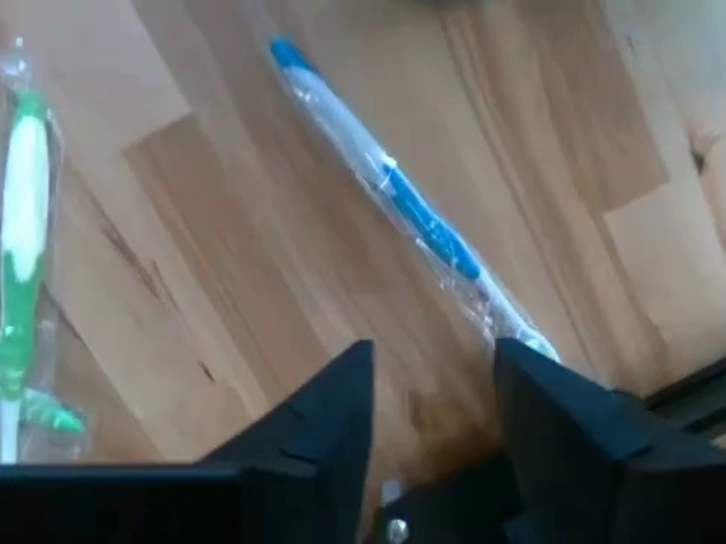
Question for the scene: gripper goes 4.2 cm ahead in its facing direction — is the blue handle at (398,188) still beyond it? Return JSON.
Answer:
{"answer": true}
